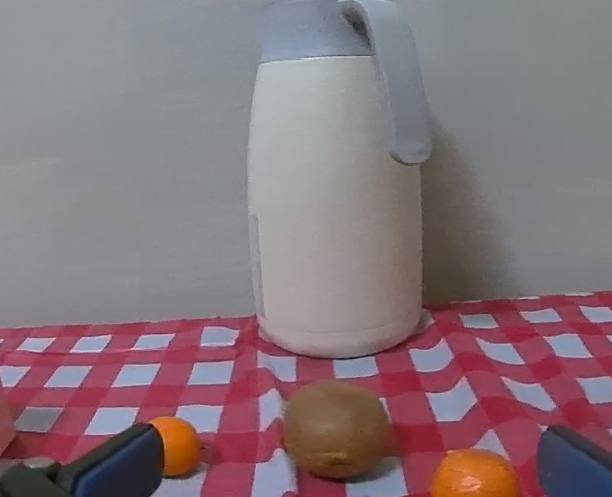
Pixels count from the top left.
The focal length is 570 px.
I'd like the distance from the camera to the spot at pixel (350,445).
(A) 9.9 in
(B) 21.1 in
(A) 9.9 in
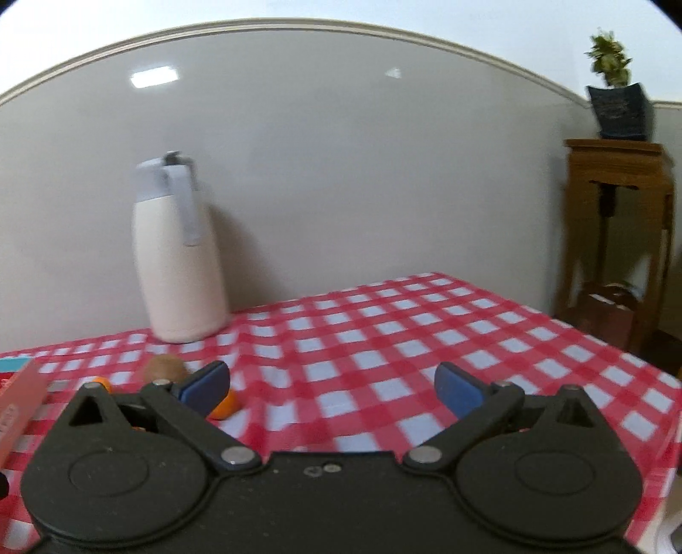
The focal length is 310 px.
I'd like the distance from the camera to the spot at pixel (473,415).
(A) 2.7 in
(B) 0.6 in
(C) 1.3 in
(A) 2.7 in
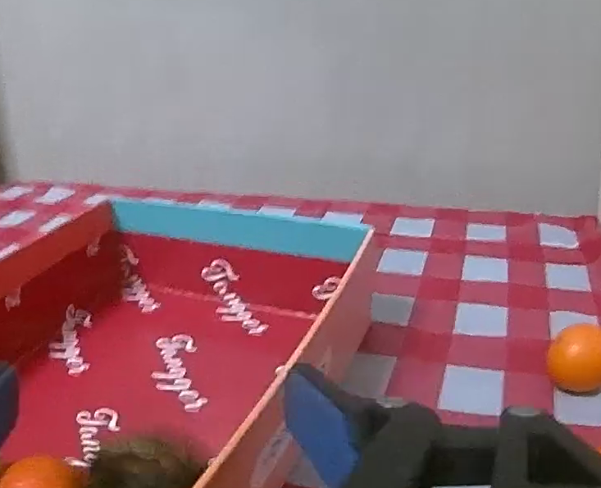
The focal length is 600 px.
I'd like the distance from the camera to the spot at pixel (31,385).
(A) 10.6 in
(B) 5.4 in
(C) 2.8 in
(A) 10.6 in
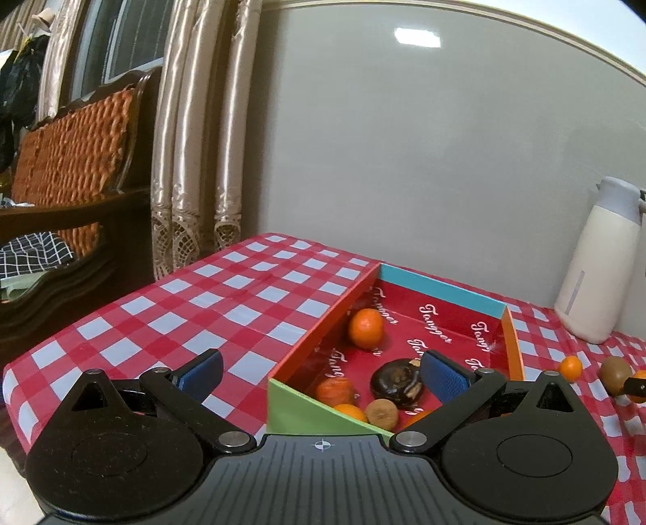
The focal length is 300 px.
I'd like the distance from the camera to the spot at pixel (416,486).
(A) 0.8 in
(B) 1.2 in
(C) 1.8 in
(C) 1.8 in
